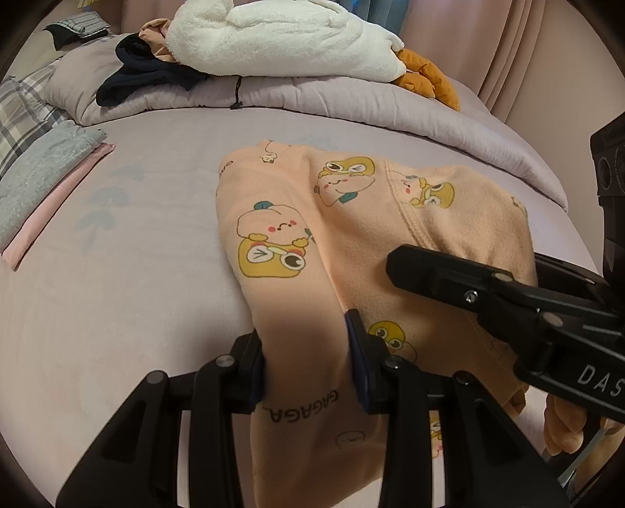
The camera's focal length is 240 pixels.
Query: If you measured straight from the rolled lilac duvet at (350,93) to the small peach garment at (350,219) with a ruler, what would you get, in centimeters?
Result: about 37.9 centimeters
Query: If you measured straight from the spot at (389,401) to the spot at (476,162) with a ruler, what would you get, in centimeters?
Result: about 56.1 centimeters
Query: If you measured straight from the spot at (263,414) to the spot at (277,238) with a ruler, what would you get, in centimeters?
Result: about 7.7 centimeters
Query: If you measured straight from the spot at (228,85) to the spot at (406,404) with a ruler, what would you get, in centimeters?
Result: about 50.6 centimeters
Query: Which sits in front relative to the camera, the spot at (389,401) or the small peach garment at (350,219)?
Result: the spot at (389,401)
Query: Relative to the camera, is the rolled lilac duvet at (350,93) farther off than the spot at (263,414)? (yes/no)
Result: yes
